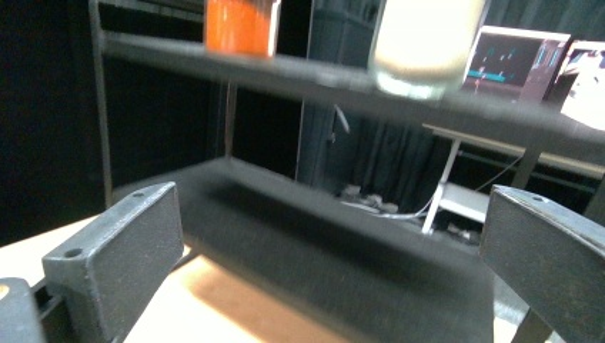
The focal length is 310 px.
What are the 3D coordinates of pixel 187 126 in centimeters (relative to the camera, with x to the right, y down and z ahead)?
(-44.6, -17.4, 120.9)

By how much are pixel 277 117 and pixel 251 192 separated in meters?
1.202

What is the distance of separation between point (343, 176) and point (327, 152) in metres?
0.305

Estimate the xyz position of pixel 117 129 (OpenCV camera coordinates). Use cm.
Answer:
(-60.1, -13.6, 100.6)

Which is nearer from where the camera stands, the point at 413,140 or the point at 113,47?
the point at 113,47

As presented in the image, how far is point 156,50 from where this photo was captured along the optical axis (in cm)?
24.5

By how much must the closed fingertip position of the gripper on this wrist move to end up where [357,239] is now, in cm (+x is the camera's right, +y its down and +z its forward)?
(4.9, 6.4, 20.9)

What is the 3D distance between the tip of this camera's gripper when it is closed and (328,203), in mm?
276

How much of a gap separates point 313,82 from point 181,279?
0.278 m

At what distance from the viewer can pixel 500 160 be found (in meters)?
1.510

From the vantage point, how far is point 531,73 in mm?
1392

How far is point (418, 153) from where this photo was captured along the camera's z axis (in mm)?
1809

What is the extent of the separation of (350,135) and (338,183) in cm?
33.8

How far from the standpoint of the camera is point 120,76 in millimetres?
969

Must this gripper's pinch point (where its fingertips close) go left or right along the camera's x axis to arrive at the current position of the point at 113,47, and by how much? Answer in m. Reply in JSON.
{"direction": "left", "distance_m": 0.176}

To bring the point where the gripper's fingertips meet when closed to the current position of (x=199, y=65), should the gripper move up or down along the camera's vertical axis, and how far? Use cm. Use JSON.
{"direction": "up", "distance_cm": 8.4}

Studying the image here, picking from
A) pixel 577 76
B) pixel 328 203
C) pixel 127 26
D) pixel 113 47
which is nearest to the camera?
pixel 113 47

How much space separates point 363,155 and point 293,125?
2.176 feet

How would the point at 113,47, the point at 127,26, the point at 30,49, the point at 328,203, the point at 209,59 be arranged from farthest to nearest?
the point at 127,26 > the point at 30,49 > the point at 328,203 > the point at 113,47 > the point at 209,59

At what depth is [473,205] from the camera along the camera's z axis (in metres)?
1.330

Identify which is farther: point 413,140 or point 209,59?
point 413,140

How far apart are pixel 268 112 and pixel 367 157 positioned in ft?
2.862

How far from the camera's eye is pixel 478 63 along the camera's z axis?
4.900ft

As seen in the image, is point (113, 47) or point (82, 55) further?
point (82, 55)

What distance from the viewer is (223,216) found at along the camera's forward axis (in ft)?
1.058

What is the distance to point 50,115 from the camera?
86.9cm

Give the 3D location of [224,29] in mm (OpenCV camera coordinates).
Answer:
(-55, -100, 219)
